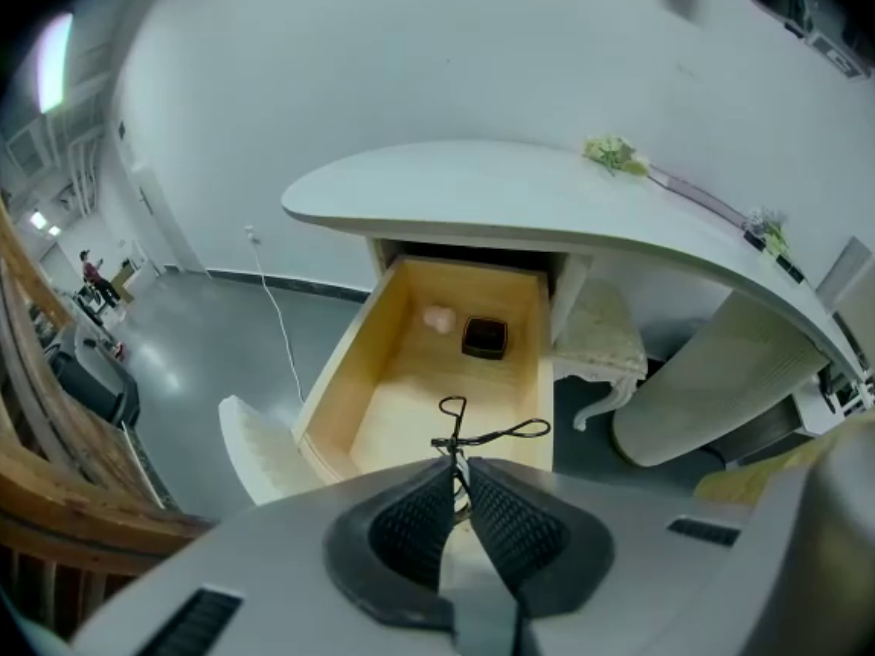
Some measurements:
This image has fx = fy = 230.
Quick one: is the dark square case at pixel (485, 336) under 3.7 centimeters wide?
A: Yes
B: No
B: No
Work out how far the dark square case at pixel (485, 336) is from the camera's viewpoint.
A: 98.0 centimeters
B: 33.9 centimeters
C: 57.6 centimeters
D: 19.9 centimeters
B: 33.9 centimeters
